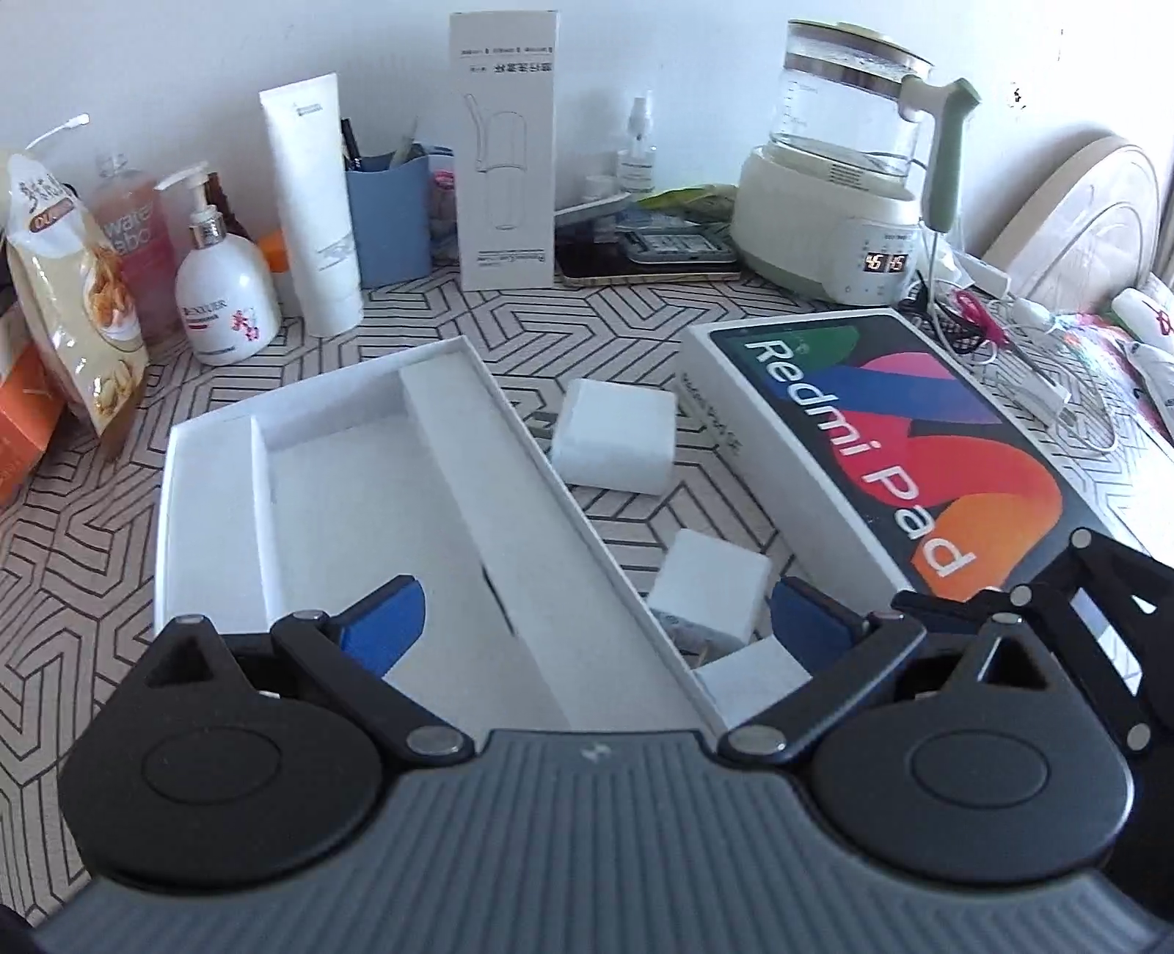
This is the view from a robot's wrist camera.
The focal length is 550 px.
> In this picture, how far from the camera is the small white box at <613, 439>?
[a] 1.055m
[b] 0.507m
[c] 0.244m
[c]
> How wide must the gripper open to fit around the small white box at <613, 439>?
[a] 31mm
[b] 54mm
[b]
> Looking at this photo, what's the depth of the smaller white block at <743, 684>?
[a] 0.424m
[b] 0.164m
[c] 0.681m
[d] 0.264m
[b]
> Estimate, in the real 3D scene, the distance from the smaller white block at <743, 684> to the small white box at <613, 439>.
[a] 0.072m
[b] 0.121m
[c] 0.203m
[b]
